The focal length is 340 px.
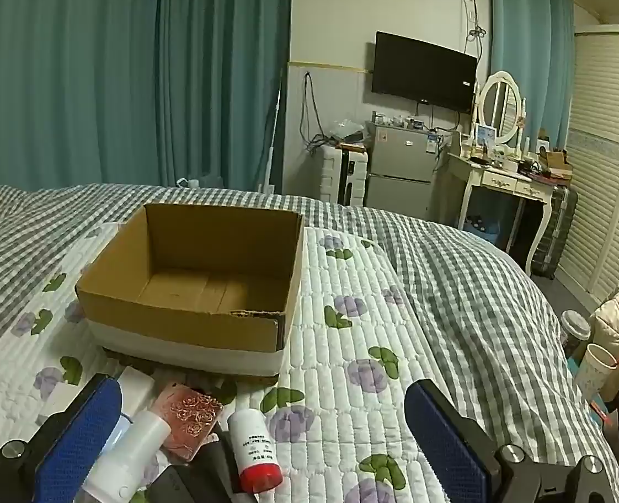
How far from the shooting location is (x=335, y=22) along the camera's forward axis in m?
1.907

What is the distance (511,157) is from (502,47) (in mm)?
829

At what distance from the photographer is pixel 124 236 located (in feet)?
1.231

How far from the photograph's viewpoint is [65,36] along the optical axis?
3.207 feet

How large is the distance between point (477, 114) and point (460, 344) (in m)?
2.209

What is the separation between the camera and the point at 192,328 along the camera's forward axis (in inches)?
11.33

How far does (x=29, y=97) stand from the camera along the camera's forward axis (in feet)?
2.970

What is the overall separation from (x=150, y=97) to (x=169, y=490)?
7.895ft

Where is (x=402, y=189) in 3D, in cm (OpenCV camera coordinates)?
(56.9, -37.9, 200.1)

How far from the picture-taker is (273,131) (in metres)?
2.244

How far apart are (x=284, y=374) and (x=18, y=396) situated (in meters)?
0.306

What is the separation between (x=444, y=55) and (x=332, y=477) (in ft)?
7.971

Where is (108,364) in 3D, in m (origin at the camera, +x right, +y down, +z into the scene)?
(-0.230, 0.129, 0.329)

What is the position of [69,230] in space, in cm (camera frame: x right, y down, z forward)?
(-42.4, -4.6, 50.0)

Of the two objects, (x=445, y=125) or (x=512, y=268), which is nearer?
(x=512, y=268)

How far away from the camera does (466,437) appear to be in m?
0.071

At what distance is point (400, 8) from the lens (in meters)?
1.831

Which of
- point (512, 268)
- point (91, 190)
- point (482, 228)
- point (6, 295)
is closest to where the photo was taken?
point (6, 295)

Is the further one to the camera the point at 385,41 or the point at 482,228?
the point at 482,228

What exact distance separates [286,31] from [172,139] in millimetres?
1120

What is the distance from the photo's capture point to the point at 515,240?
234.3 centimetres

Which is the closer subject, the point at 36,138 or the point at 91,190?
the point at 91,190

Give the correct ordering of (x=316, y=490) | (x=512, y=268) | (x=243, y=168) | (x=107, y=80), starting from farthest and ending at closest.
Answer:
(x=243, y=168)
(x=107, y=80)
(x=512, y=268)
(x=316, y=490)
